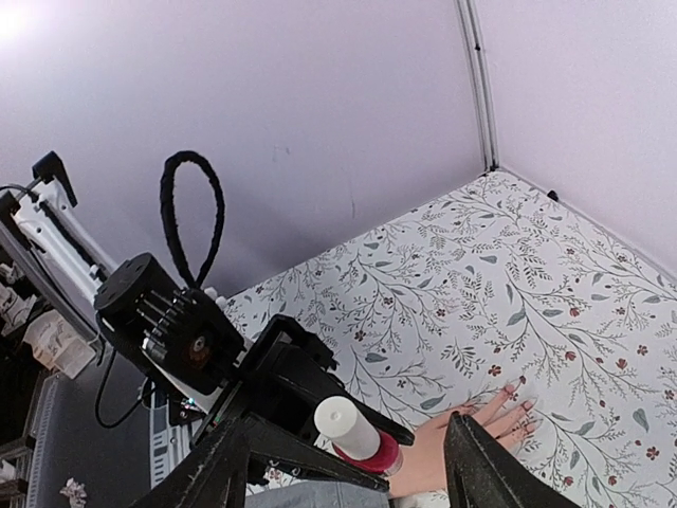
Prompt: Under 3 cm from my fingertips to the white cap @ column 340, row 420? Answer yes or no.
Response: yes

